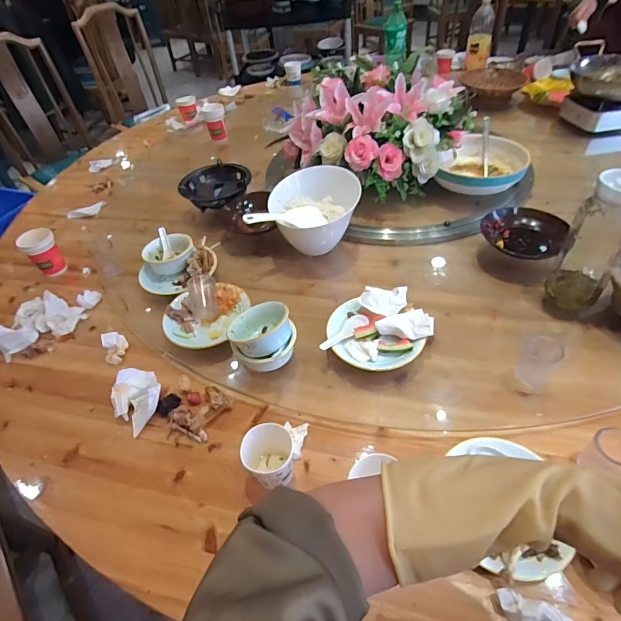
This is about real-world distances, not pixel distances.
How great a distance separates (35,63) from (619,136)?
8.621ft

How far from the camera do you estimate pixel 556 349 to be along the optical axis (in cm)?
59.8

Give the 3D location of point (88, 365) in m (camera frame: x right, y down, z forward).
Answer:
(-0.435, 0.107, 0.781)

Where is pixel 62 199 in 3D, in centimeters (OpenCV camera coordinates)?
(-77.5, -34.5, 124.5)

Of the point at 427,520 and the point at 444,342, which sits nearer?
the point at 427,520

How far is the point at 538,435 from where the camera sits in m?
0.596

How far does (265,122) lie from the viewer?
1.486 metres

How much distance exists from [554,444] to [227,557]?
53.4 centimetres

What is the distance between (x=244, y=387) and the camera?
0.703m

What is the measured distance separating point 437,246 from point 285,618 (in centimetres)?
87.0

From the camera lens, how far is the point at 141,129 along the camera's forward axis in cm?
167.8

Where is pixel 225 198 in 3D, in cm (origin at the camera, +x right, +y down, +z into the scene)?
(-21.8, -29.0, 103.0)

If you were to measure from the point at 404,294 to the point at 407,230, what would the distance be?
1.195 ft

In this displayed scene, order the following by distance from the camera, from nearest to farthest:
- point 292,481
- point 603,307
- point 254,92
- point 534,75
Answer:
point 292,481 < point 603,307 < point 534,75 < point 254,92

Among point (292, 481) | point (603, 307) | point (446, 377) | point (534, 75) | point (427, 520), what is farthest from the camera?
point (534, 75)

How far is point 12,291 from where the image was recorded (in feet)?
3.136

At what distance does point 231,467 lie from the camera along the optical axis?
0.607 metres

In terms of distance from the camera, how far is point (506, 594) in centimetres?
45.8

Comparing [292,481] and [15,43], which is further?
[15,43]

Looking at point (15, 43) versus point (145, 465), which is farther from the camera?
point (15, 43)

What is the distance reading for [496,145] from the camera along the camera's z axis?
108.4cm

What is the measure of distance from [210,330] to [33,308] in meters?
0.416

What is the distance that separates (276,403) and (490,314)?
17.76 inches
